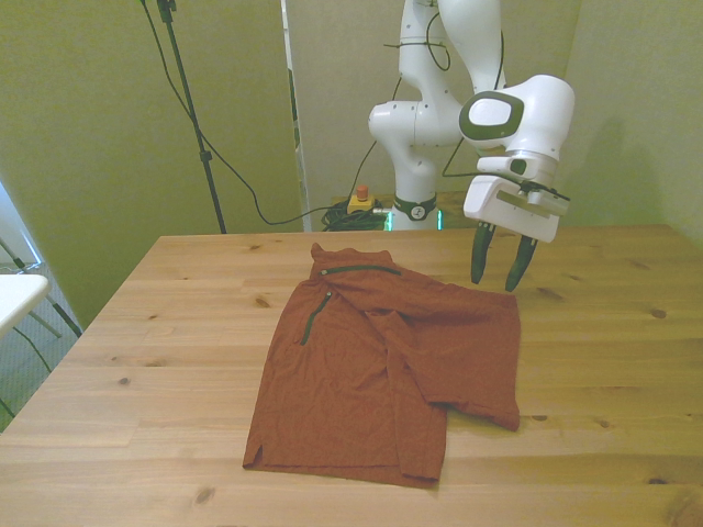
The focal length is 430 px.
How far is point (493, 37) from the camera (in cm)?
79.0
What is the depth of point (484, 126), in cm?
70.2
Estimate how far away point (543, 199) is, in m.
0.724
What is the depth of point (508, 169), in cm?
65.6
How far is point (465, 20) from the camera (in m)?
0.755
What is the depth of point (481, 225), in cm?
69.8
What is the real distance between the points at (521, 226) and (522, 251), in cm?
5.5
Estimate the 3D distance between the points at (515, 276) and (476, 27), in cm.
44.7
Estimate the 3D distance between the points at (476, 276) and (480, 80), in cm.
39.6
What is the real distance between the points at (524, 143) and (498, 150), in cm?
7.8
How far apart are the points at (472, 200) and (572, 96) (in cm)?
22.5
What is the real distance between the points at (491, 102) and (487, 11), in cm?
18.3
